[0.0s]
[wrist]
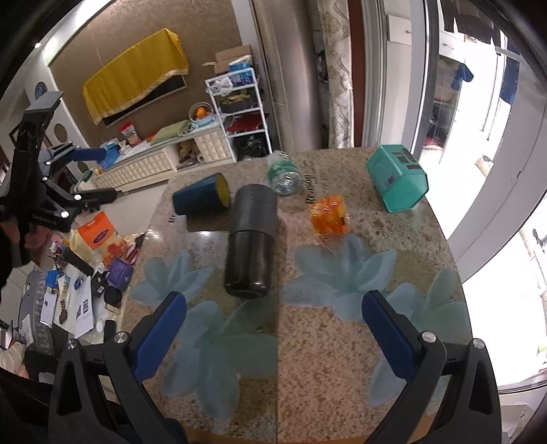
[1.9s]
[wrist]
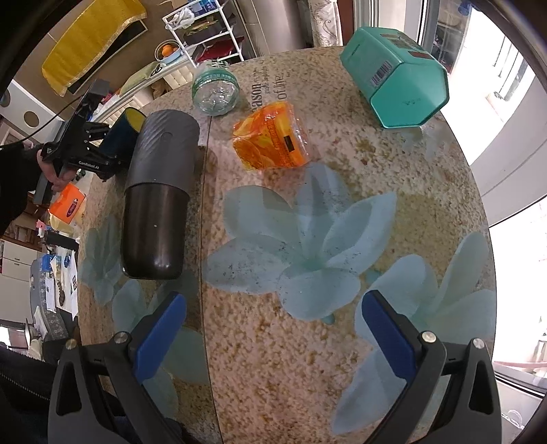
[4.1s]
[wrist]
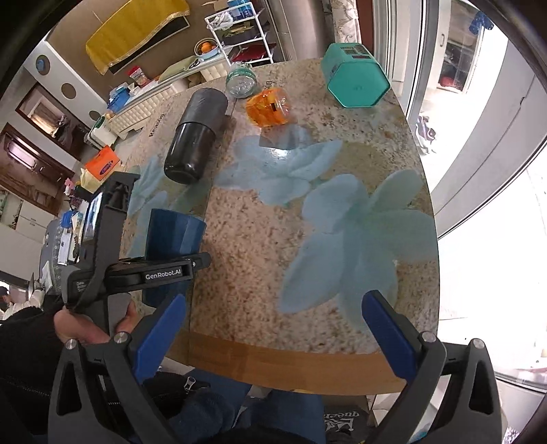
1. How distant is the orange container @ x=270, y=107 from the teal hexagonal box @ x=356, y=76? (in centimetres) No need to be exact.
15
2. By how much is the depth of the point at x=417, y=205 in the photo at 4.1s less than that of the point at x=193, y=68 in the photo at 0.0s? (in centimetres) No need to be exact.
101
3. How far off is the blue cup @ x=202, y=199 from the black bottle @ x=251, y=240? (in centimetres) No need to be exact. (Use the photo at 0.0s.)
17
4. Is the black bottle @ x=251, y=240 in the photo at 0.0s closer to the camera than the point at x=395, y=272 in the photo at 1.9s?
No.
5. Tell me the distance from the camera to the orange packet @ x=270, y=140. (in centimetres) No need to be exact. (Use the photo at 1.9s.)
16
